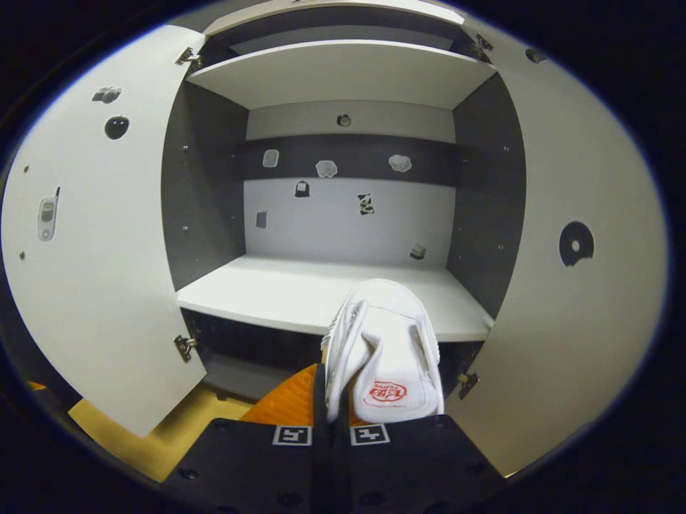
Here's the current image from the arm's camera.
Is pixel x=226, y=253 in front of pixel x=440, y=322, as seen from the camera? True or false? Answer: False.
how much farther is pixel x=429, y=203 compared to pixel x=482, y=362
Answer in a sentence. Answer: Relative to the camera, pixel x=429, y=203 is deeper than pixel x=482, y=362 by 24.0 cm.
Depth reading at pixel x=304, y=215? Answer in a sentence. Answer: Pixel x=304, y=215 is at a depth of 50.3 cm.
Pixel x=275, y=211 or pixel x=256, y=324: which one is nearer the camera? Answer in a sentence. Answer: For pixel x=275, y=211 versus pixel x=256, y=324, closer to the camera is pixel x=256, y=324.
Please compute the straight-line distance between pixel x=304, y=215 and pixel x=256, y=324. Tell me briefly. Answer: Straight-line distance, pixel x=304, y=215 to pixel x=256, y=324: 31.4 cm.
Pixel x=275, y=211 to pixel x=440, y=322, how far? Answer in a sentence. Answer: The 3D distance between pixel x=275, y=211 and pixel x=440, y=322 comes to 42.9 cm.
